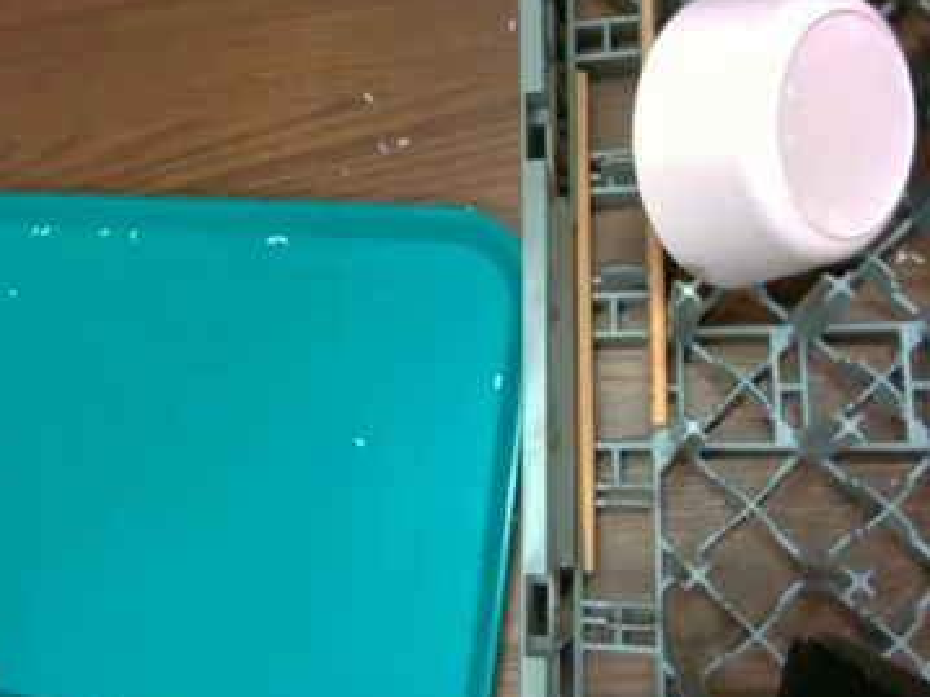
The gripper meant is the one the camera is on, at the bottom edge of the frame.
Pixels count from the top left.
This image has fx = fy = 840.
Depth-wise, along the approach, the large teal tray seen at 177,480 lies in front of the fingers by 32 cm.
The white cup seen at 775,112 lies to the gripper's right.
Looking through the camera, the white cup seen at 775,112 is about 28 cm away.
The left/right gap between the gripper fingers and the large teal tray measures 12 cm left.
To be aimed dead at the white cup seen at 775,112, I should move in my camera view up.
